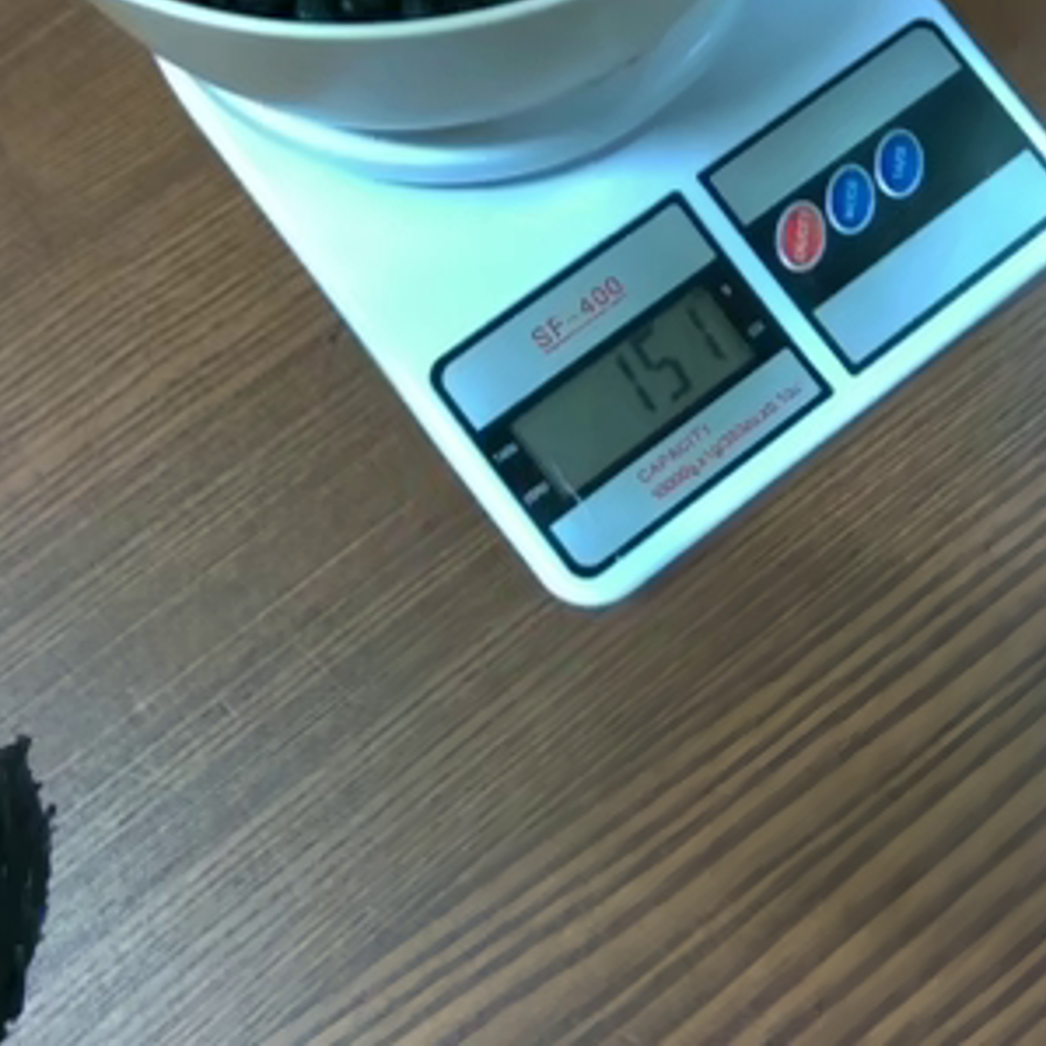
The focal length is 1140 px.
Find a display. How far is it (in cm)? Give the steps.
Position in the image: (673, 362)
Opposite edges: (538, 462), (728, 318)
Apparent span = sqrt((728 - 538)**2 + (462 - 318)**2) = 238 px
Real span ~ 5.1 cm
Distance from the camera = focal length * real span / apparent span = 1140 * 5.1 / 238 = 24.4 cm
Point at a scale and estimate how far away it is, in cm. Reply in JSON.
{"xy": [648, 274], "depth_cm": 24.4}
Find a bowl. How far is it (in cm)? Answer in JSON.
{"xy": [439, 71], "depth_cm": 18.1}
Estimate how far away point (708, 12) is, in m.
0.24
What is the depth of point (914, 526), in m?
0.26
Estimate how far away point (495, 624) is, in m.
0.25
